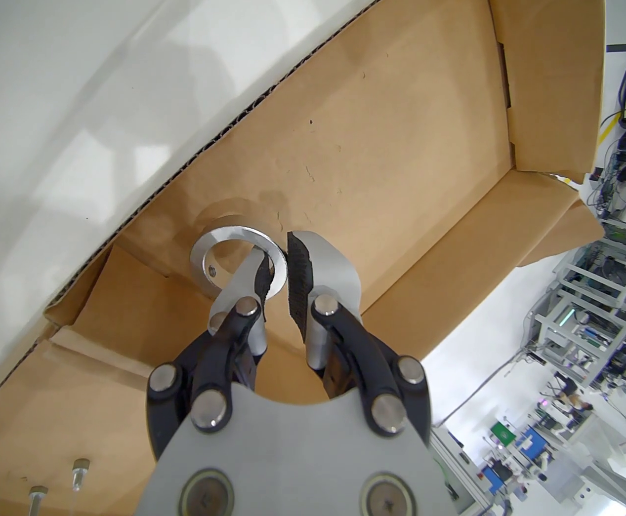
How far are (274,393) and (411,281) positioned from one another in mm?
165

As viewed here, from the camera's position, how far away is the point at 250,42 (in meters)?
0.109

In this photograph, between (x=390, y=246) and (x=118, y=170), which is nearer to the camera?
(x=118, y=170)

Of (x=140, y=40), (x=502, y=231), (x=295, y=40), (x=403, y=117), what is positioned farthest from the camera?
(x=502, y=231)

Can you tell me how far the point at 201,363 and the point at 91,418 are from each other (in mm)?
186

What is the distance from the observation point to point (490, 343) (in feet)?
8.132

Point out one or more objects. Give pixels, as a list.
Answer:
- metal ring (234, 232)

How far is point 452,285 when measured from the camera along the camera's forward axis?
22.2 centimetres

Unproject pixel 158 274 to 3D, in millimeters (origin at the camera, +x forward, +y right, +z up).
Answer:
(128, -87, -9)

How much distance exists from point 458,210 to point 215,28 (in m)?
0.246

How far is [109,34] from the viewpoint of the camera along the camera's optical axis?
8.5 cm

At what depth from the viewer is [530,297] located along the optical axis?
7.941 feet

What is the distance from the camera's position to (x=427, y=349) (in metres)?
0.208

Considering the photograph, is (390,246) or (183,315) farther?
(390,246)

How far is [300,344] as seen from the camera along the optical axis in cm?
22.3

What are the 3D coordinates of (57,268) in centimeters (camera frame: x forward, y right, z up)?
(11.6, -13.7, -0.6)

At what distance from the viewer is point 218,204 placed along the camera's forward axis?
0.440ft

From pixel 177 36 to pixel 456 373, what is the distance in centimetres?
305.9
